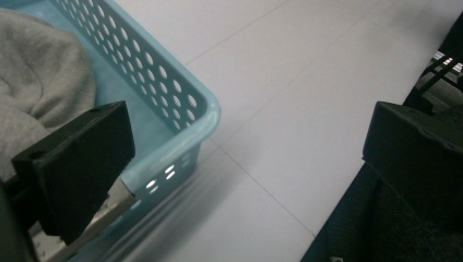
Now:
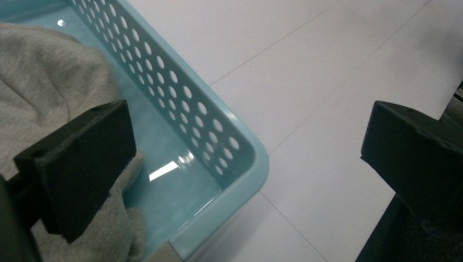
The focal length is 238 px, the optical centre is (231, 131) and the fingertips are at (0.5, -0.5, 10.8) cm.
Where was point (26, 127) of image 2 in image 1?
[2, 100]
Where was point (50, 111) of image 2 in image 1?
[24, 88]
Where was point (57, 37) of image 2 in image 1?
[28, 19]
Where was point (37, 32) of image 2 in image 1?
[8, 14]
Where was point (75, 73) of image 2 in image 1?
[47, 51]
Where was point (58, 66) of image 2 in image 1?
[29, 44]
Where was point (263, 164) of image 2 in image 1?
[215, 113]
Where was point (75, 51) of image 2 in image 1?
[46, 31]
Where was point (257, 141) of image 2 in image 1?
[212, 96]
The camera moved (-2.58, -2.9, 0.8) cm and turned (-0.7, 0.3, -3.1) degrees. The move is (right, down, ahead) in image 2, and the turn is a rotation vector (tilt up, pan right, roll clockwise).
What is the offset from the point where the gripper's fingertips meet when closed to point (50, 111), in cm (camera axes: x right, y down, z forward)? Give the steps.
In image 1: (24, 88)
Lens distortion: small
Without the rotation = (24, 88) rotated by (0.7, -0.3, 3.1) degrees = (24, 74)
Parallax in y = 74 - 111 = -37 px
Pixels from centre = 74 - 131 = -57 px
Depth = (focal length * move down - pixels from centre * move ahead) / parallax = (238 * (-2.9) - (-57) * 0.8) / (-37) = (-690.2 - (-45.6)) / (-37) = -644.6 / (-37) = 17.4 cm
Right of the camera ~ -13.4 cm
Down from the camera ~ -1.4 cm
Offset = (right, down, depth) - fingertips = (-13.4, -1.4, 17.4) - (0.5, -0.5, 10.8) = (-13.9, -0.9, 6.6) cm
Between the fingers? no
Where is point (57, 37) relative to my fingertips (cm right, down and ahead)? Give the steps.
In image 1: (28, 19)
Lens distortion: small
Without the rotation = (28, 19) rotated by (0.7, -0.3, 3.1) degrees = (31, 4)
Parallax in y = 4 - 37 = -33 px
Pixels from centre = 4 - 131 = -127 px
Depth = (focal length * move down - pixels from centre * move ahead) / parallax = (238 * (-2.9) - (-127) * 0.8) / (-33) = (-690.2 - (-101.6)) / (-33) = -588.6 / (-33) = 17.8 cm
Right of the camera ~ -13.2 cm
Down from the camera ~ -7.1 cm
Offset = (right, down, depth) - fingertips = (-13.2, -7.1, 17.8) - (0.5, -0.5, 10.8) = (-13.7, -6.6, 7.0) cm
Between the fingers? no
